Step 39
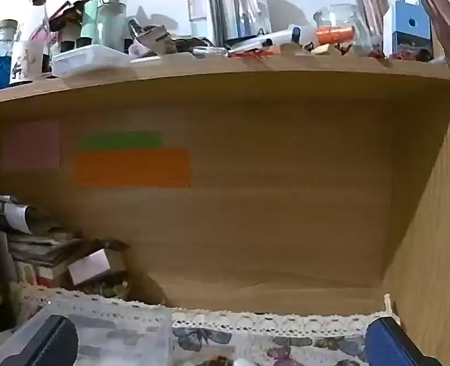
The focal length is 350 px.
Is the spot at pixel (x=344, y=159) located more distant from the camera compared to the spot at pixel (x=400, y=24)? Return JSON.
{"value": true}
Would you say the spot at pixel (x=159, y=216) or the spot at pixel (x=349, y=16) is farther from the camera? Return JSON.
{"value": "spot at pixel (x=159, y=216)"}
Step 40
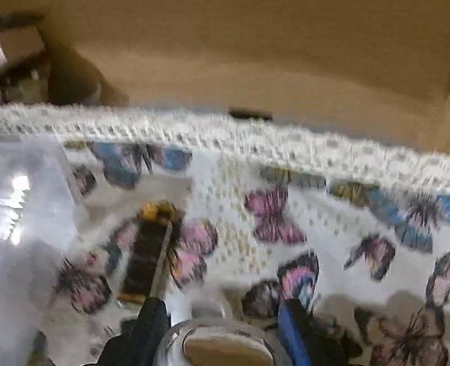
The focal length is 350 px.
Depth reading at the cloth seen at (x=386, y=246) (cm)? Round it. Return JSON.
{"value_cm": 24}
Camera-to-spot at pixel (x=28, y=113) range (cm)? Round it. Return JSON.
{"value_cm": 28}
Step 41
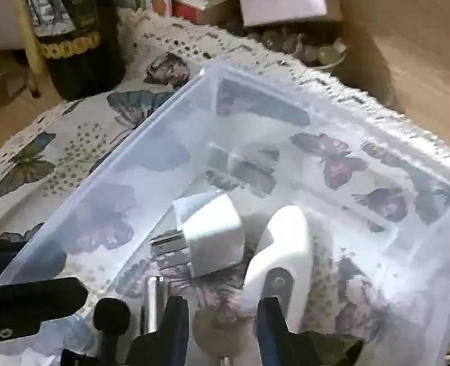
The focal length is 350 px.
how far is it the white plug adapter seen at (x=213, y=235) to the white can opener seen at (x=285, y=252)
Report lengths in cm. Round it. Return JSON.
{"value_cm": 4}
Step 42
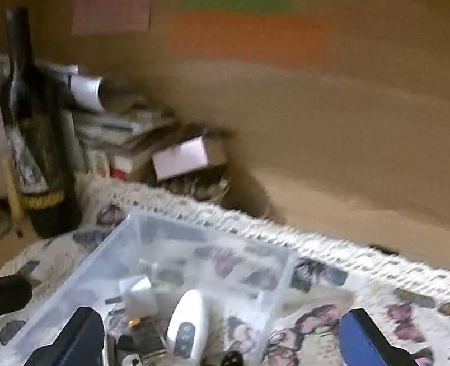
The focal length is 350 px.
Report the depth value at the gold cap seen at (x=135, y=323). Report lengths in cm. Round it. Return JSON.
{"value_cm": 28}
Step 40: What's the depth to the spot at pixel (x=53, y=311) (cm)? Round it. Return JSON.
{"value_cm": 20}
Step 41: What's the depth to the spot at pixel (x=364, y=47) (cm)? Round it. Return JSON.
{"value_cm": 30}
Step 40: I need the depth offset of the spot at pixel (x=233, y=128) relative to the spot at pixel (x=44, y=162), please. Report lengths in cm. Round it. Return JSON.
{"value_cm": 9}
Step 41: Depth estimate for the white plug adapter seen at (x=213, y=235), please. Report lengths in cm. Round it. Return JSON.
{"value_cm": 16}
